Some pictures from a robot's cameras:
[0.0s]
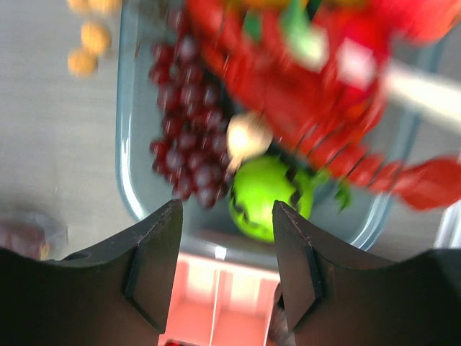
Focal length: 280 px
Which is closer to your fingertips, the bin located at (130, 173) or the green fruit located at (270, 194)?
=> green fruit
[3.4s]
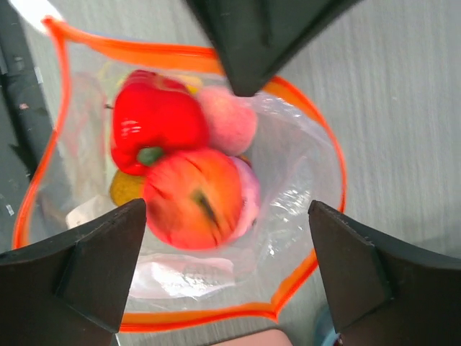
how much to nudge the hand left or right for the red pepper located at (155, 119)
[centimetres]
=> 4.7 left
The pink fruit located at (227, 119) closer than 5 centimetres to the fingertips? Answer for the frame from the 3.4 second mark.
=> no
